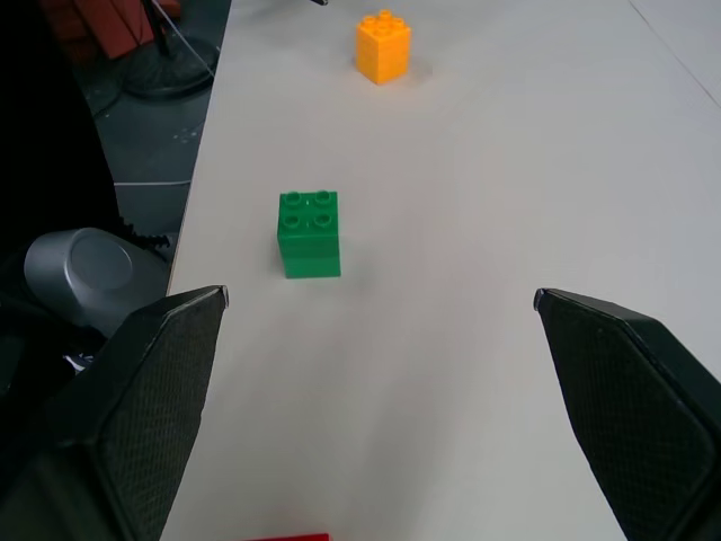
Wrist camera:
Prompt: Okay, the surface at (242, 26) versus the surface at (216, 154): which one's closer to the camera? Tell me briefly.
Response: the surface at (216, 154)

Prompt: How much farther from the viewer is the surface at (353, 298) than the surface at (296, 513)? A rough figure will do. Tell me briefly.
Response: Roughly 6 cm.

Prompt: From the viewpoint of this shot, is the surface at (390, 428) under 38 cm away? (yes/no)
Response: yes

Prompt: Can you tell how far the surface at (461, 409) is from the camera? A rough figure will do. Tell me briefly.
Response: Approximately 19 cm.

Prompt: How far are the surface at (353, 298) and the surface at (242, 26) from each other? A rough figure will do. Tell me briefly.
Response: Close to 31 cm.

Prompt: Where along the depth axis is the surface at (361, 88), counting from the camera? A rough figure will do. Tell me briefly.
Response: I'd estimate 35 cm.

